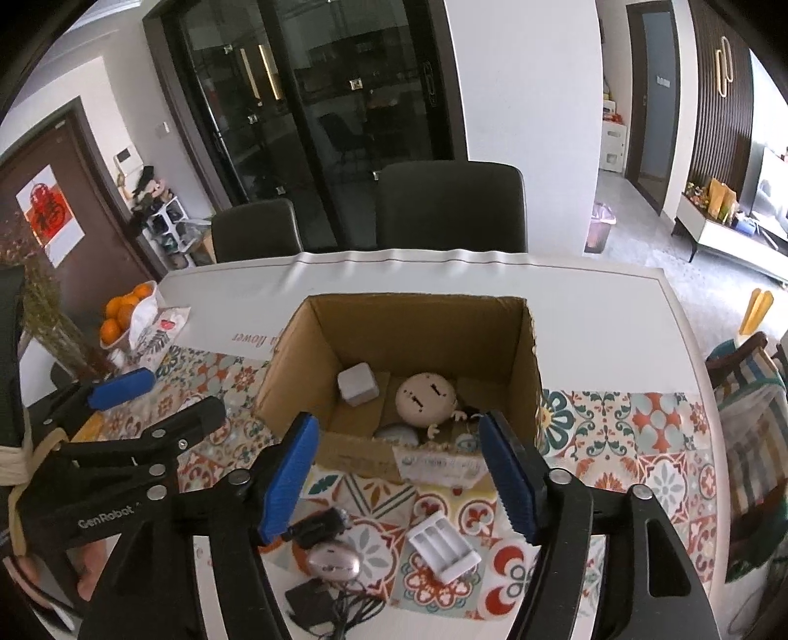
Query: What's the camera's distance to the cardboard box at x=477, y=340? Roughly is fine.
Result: 32 centimetres.
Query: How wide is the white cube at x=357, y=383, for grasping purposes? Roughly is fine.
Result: 5 centimetres.
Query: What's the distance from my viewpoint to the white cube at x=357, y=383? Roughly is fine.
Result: 38 centimetres.
